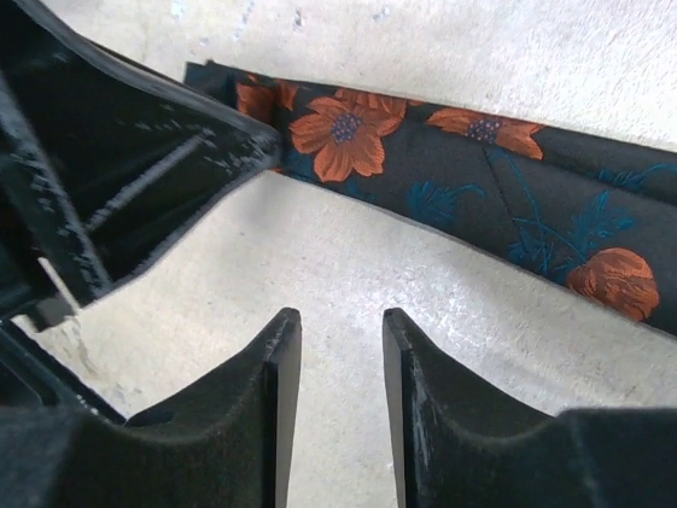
point (612, 168) depth (from camera): 0.142 meters
point (65, 0) behind point (249, 35) (depth): 0.070 meters
point (81, 54) depth value: 0.121 meters
range to point (464, 358): 0.181 meters
